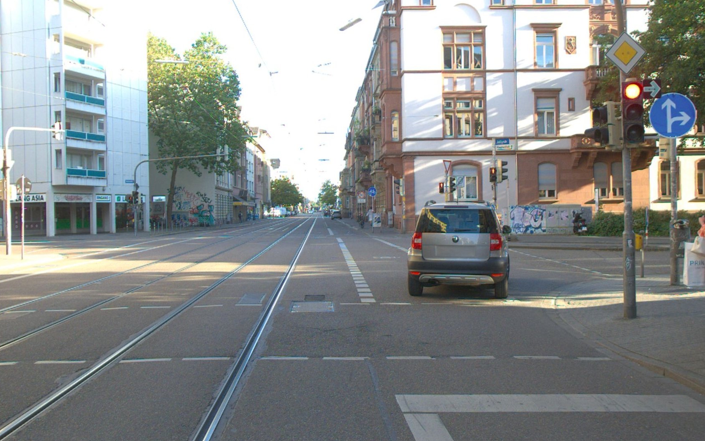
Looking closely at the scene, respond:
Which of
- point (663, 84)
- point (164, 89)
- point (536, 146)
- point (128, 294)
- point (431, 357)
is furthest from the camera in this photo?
point (164, 89)

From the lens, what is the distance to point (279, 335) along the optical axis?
850cm

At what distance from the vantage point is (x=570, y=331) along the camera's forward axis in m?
8.86

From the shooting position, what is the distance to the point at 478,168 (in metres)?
42.4

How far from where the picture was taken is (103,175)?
5456 cm

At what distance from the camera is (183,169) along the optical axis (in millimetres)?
76855

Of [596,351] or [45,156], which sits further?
[45,156]

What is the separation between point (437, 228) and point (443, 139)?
31.3m

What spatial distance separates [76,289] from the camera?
14287 millimetres

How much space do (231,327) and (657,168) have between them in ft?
132

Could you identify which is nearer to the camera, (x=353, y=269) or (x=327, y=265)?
(x=353, y=269)

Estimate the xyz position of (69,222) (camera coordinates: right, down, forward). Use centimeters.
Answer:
(-2461, 14, 5866)

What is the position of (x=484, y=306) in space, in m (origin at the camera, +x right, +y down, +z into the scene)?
(2.18, 1.35, 11.08)

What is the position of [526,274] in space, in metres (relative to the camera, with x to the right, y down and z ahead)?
(4.10, 1.22, 15.82)

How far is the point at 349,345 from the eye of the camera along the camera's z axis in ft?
25.7

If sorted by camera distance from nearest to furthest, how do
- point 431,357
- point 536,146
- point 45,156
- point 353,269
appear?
point 431,357 < point 353,269 < point 536,146 < point 45,156

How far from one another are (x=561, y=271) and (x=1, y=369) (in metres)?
13.3

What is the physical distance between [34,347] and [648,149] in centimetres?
4066

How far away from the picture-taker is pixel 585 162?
42.4 metres

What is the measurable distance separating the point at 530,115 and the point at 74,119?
35.2 metres

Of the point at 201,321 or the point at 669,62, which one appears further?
the point at 669,62

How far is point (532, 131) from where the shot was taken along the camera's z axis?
4226 centimetres

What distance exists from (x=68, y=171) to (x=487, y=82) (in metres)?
31.6
